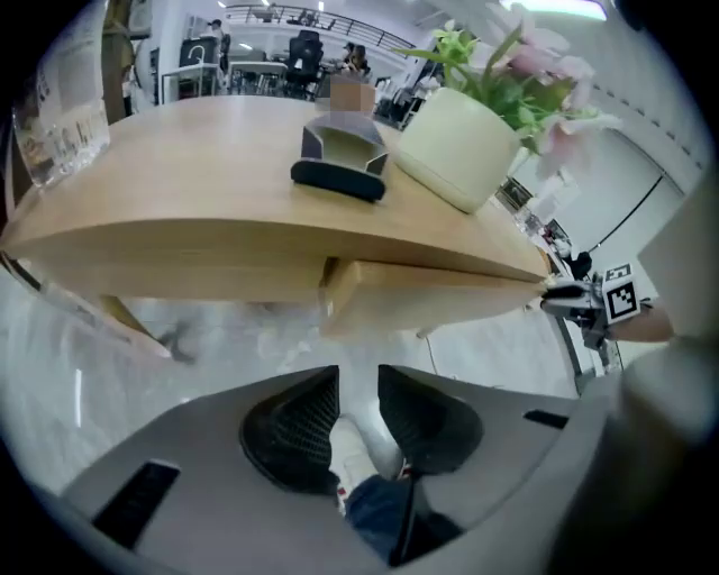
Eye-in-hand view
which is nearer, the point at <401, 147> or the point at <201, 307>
The point at <401, 147>.

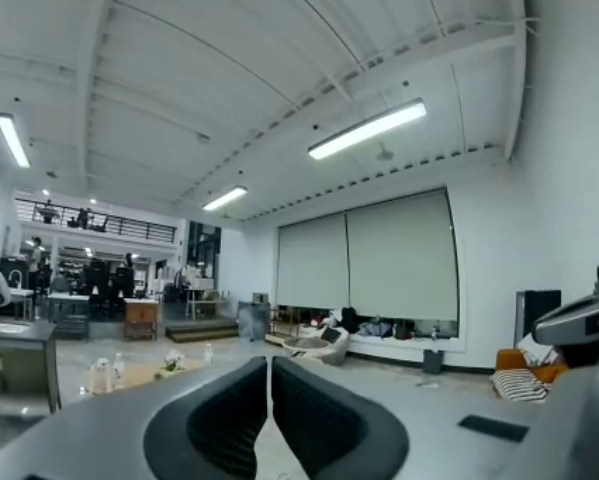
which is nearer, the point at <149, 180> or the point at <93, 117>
The point at <93, 117>.

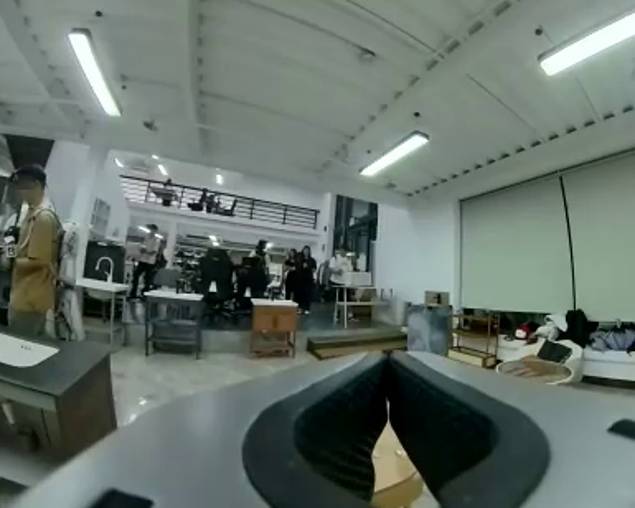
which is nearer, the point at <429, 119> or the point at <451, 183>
The point at <429, 119>.

